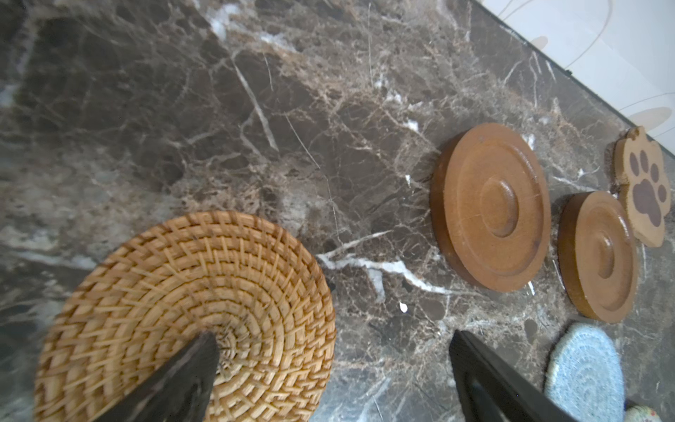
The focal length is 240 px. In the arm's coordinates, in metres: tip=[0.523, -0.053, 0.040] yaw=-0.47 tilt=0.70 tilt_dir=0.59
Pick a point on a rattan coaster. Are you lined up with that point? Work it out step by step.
Rattan coaster: at (216, 271)
Going straight down, the gripper lands at: (316, 329)
Offset right in the picture ≈ -0.044 m
Offset up in the picture ≈ 0.027 m
Picture right, in the arm's axes = (cos(yaw), sin(yaw)) = (cos(-0.47), sin(-0.47)) = (0.892, -0.453)
Picture up, in the arm's axes = (-sin(yaw), cos(yaw)) = (0.453, 0.892)
Move = offset right × picture right + offset up × picture up = -0.044 × (0.892, -0.453) + 0.027 × (0.453, 0.892) = (-0.027, 0.044) m
Goal = tip + move = (0.523, -0.053) + (-0.027, 0.044) = (0.496, -0.009) m
Length of the move = √((-0.027)² + 0.044²) = 0.052 m
Lined up (within 0.02 m)? 0.052 ≥ 0.02, so no
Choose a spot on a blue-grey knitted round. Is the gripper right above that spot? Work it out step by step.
Blue-grey knitted round: at (584, 377)
Going straight down, the gripper lands at: (316, 329)
Offset right in the picture ≈ 0.228 m
Offset up in the picture ≈ -0.063 m
Picture right, in the arm's axes = (cos(yaw), sin(yaw)) = (cos(-0.47), sin(-0.47)) = (0.892, -0.453)
Picture up, in the arm's axes = (-sin(yaw), cos(yaw)) = (0.453, 0.892)
Move = offset right × picture right + offset up × picture up = 0.228 × (0.892, -0.453) + (-0.063) × (0.453, 0.892) = (0.175, -0.159) m
Goal = tip + move = (0.523, -0.053) + (0.175, -0.159) = (0.698, -0.212) m
Length of the move = √(0.175² + (-0.159)²) = 0.236 m
Lined up (within 0.02 m)? 0.236 ≥ 0.02, so no
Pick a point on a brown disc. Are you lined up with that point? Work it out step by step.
Brown disc: at (490, 205)
Going straight down, the gripper lands at: (316, 329)
Offset right in the picture ≈ 0.128 m
Offset up in the picture ≈ 0.063 m
Picture right, in the arm's axes = (cos(yaw), sin(yaw)) = (cos(-0.47), sin(-0.47)) = (0.892, -0.453)
Picture up, in the arm's axes = (-sin(yaw), cos(yaw)) = (0.453, 0.892)
Move = offset right × picture right + offset up × picture up = 0.128 × (0.892, -0.453) + 0.063 × (0.453, 0.892) = (0.143, -0.002) m
Goal = tip + move = (0.523, -0.053) + (0.143, -0.002) = (0.666, -0.055) m
Length of the move = √(0.143² + (-0.002)²) = 0.143 m
Lined up (within 0.02 m)? 0.143 ≥ 0.02, so no
